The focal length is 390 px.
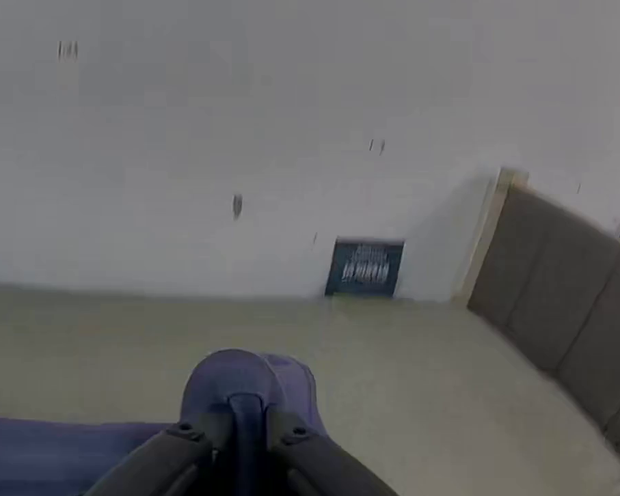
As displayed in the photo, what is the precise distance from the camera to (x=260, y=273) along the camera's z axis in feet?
2.693

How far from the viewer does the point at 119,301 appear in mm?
611

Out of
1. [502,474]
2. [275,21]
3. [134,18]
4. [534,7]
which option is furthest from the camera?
[534,7]

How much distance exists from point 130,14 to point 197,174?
317 mm

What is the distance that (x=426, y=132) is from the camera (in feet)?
2.561

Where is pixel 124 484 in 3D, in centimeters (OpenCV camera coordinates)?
(-3.5, 4.8, 6.2)

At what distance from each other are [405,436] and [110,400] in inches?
14.87

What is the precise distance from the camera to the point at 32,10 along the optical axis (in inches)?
18.07

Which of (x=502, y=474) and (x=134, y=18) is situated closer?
(x=502, y=474)

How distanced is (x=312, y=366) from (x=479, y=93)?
2.190ft

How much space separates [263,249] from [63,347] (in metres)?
0.439

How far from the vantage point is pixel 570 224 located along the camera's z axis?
0.647 m

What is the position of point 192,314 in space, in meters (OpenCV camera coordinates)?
(-0.194, 0.112, 0.620)

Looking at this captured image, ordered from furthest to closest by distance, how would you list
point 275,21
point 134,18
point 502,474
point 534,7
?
point 534,7 → point 275,21 → point 134,18 → point 502,474

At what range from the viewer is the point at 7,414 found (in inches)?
13.46

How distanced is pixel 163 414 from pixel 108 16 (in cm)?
62.3

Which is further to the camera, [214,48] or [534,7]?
[534,7]

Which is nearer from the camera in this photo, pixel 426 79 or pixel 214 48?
pixel 214 48

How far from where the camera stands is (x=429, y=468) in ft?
1.359

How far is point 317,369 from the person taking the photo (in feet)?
1.835

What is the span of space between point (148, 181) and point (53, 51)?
0.299m

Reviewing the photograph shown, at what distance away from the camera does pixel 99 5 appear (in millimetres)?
499

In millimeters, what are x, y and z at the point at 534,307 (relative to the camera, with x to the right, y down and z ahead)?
(459, 121, 708)
